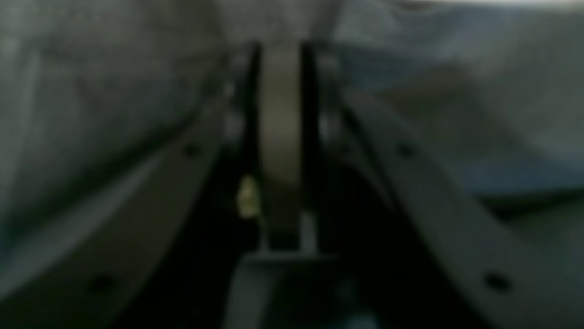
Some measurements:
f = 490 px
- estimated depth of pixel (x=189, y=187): 3 inches
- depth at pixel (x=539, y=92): 5 inches
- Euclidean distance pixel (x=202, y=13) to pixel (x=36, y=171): 2 inches
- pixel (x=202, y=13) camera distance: 4 inches
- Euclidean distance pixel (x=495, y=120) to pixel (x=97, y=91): 4 inches
